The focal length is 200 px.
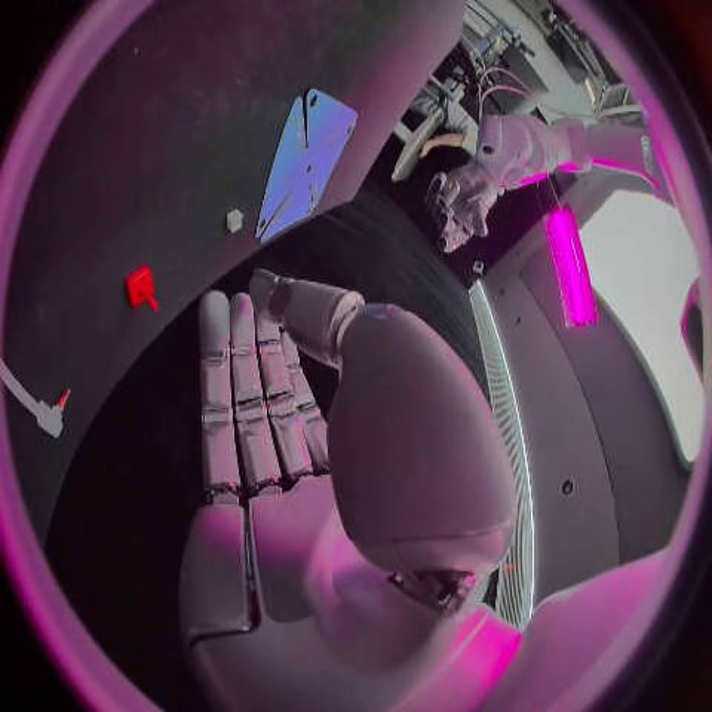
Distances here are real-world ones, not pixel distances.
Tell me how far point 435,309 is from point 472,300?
120.8 centimetres

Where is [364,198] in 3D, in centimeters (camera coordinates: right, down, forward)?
(13.0, -124.0, 174.0)

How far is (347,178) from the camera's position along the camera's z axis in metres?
0.482

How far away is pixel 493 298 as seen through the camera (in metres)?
1.951

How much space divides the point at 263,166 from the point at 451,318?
1.728 meters

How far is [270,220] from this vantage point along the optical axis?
0.294 meters

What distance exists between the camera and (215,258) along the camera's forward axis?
8.77 inches

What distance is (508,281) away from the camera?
1813 millimetres

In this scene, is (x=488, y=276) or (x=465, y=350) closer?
(x=465, y=350)

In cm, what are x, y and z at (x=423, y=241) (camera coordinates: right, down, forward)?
(86.7, -109.1, 215.1)

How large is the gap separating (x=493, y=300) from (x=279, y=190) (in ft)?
8.035

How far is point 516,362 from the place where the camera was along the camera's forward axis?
1.369 m

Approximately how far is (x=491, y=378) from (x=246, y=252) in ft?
6.151

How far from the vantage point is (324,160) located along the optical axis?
312 mm

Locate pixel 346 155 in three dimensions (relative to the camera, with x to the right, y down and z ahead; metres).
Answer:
(-0.010, -0.365, 0.368)

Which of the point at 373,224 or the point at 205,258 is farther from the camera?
the point at 373,224

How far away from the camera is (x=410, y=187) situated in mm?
2095

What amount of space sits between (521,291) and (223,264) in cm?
240.0

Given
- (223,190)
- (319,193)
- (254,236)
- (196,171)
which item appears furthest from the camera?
(319,193)

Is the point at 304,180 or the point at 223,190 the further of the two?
the point at 304,180

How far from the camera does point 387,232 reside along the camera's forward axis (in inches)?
65.54

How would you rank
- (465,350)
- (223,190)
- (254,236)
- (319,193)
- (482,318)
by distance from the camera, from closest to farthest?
(223,190)
(254,236)
(319,193)
(465,350)
(482,318)

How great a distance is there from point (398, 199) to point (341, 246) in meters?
1.599
